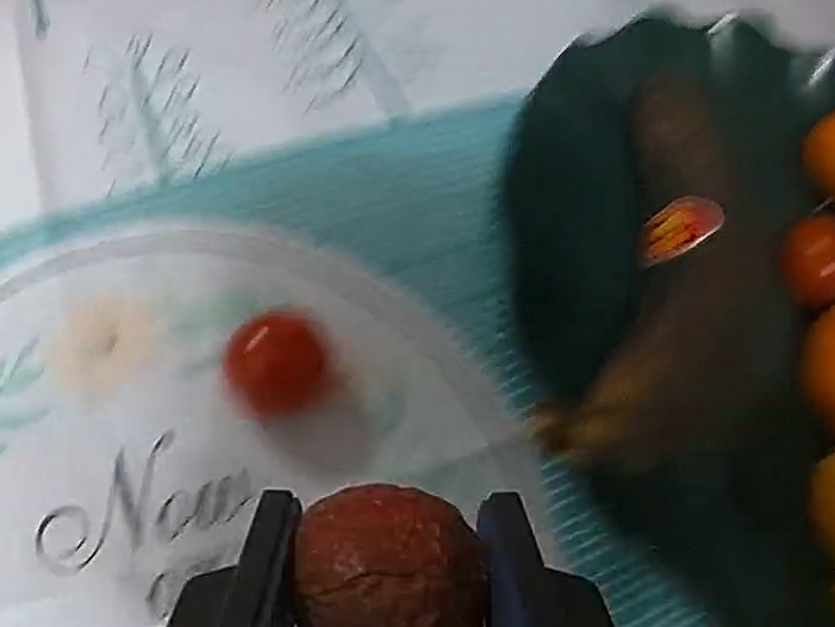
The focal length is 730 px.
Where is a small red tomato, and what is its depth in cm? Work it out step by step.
Position in the image: (276, 361)
Opposite edges: (228, 384), (330, 343)
Apparent size = √((330 − 228)² + (384 − 343)²) = 110 px
Actual size ≈ 2.8 cm
Distance from the camera = focal length × actual size ÷ apparent size = 730 × 2.8 ÷ 110 = 18.6 cm
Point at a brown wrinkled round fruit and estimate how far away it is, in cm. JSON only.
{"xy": [390, 585], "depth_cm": 9.8}
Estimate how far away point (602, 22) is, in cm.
27.7
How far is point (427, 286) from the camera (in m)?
0.214
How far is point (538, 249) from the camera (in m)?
0.198
